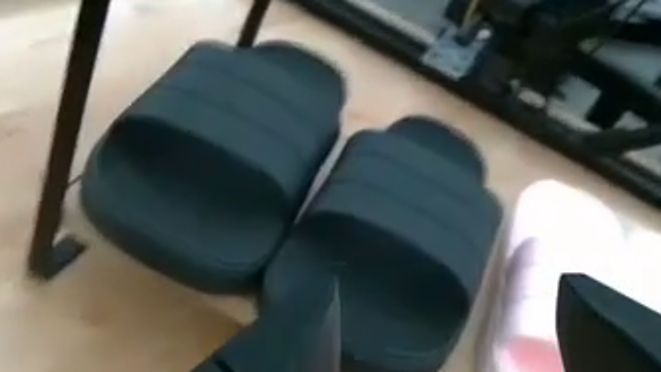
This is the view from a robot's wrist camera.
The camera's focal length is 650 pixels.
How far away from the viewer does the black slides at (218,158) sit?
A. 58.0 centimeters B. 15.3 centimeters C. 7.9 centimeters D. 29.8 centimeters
D
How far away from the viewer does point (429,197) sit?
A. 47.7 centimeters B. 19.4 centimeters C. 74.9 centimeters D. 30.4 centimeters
D
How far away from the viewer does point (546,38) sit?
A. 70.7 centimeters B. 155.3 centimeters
A
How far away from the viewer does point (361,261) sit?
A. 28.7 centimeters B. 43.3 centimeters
A
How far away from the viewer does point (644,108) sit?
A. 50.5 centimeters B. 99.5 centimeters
B
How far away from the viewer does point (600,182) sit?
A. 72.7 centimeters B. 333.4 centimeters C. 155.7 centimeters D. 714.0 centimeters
A
